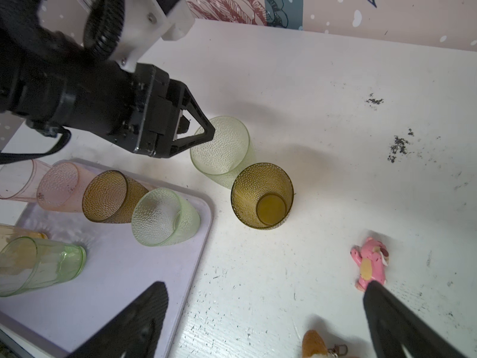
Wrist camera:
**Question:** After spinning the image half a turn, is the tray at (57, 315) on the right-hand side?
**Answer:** Yes.

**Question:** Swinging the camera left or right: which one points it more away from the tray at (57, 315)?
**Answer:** Right.

